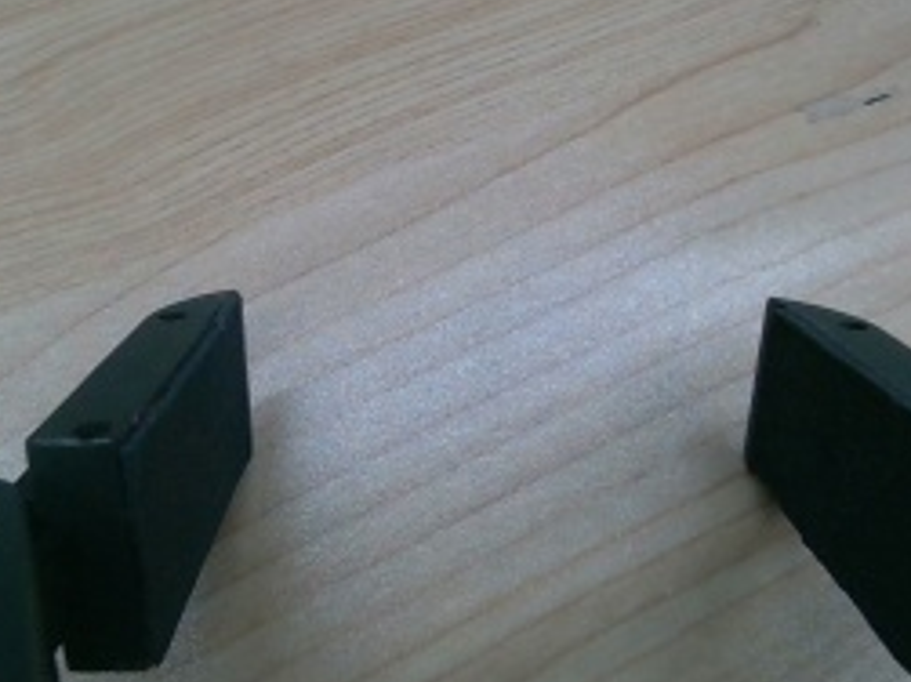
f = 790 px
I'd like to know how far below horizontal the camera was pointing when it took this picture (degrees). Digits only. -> 63
